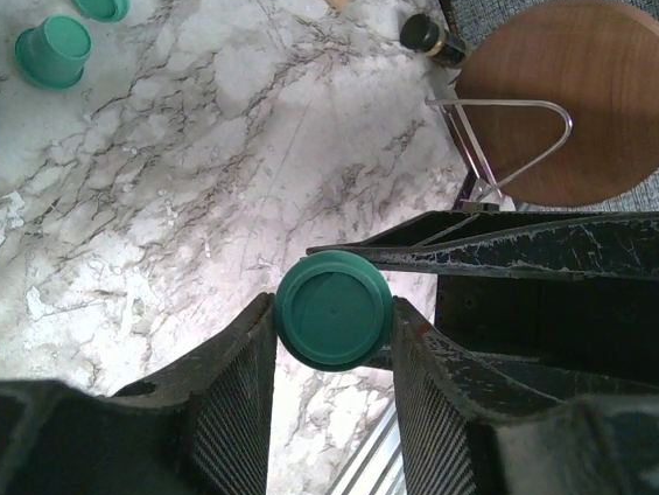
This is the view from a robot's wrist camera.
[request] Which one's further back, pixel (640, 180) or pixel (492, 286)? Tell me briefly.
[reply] I'd go with pixel (640, 180).
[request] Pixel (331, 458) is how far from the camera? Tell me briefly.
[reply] About 0.402 metres.
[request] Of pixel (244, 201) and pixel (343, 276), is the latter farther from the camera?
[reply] no
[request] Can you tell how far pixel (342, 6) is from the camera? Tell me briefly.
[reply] Its depth is about 0.480 metres.
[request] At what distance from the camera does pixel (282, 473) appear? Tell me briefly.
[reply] Close to 0.365 metres.
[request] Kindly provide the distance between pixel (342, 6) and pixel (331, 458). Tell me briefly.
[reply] 0.447 metres
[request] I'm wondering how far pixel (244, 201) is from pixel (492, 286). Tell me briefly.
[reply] It comes to 0.230 metres.
